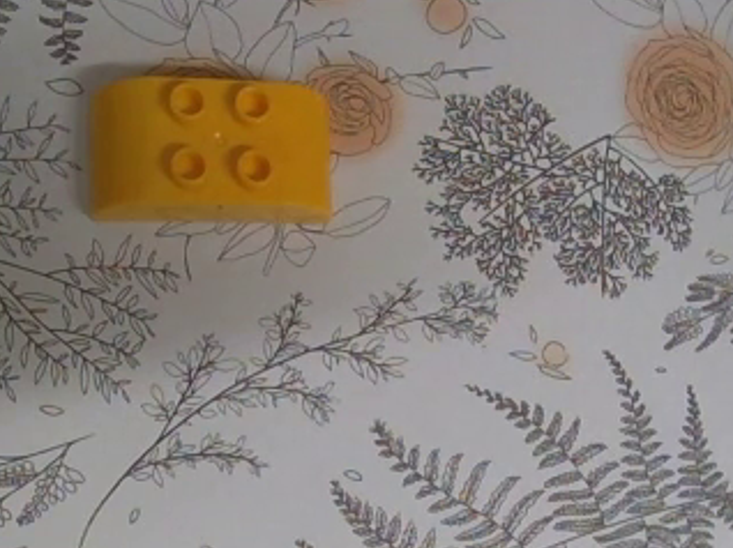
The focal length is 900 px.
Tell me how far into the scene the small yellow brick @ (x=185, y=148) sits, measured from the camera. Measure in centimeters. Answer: 21.6
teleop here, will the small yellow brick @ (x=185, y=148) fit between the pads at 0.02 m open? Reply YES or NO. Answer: NO.
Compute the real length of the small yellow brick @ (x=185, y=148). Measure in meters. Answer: 0.060
